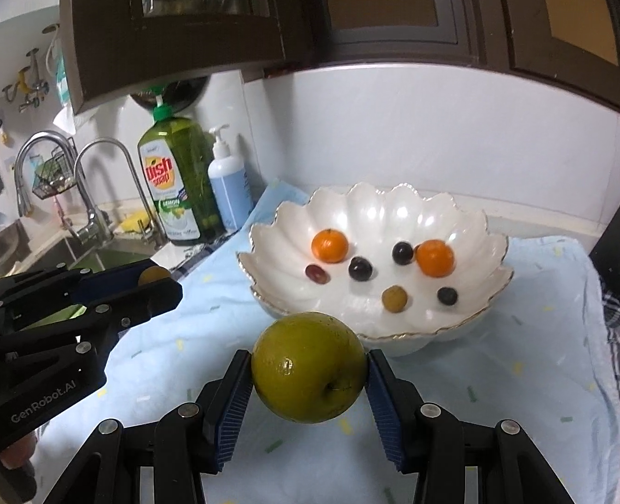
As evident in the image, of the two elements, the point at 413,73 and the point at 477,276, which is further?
the point at 413,73

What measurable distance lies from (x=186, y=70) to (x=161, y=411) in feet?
1.095

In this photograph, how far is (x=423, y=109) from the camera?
32.9 cm

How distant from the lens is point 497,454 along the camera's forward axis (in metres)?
0.048

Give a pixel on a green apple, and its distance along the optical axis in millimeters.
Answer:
(309, 367), 92 millimeters

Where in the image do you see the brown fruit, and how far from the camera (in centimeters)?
[155, 275], 14.4 centimeters

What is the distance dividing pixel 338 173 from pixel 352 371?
37.5cm

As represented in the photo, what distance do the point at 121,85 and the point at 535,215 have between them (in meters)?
0.533

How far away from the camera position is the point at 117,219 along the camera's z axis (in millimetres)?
701

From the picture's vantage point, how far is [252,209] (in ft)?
1.543

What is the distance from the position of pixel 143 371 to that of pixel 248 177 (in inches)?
14.35

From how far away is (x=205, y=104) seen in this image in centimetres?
43.0

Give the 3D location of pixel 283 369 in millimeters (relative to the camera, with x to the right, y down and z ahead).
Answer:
(-9, 41, 94)

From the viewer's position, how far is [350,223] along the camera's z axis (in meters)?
0.402

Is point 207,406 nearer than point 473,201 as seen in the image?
Yes

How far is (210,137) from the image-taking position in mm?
440

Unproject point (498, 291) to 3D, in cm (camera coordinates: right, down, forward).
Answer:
(15.7, 2.9, 19.8)

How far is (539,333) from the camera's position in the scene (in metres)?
0.215

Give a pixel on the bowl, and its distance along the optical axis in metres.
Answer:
[484, 238], 0.278 metres

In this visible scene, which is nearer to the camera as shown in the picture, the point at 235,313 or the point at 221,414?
the point at 221,414
